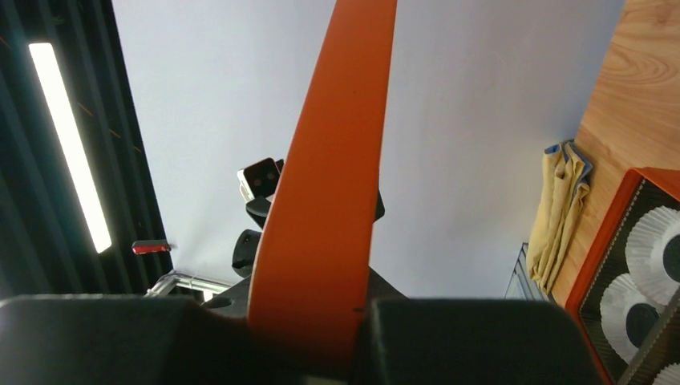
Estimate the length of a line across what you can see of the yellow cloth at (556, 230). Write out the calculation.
Physical span ≈ 26.4 cm
Opposite edges: (546, 292), (571, 141)
Apparent span = √((571 − 546)² + (292 − 141)²) = 153 px
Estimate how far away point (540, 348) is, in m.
0.039
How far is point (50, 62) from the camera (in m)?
1.619
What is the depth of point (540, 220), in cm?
61.6
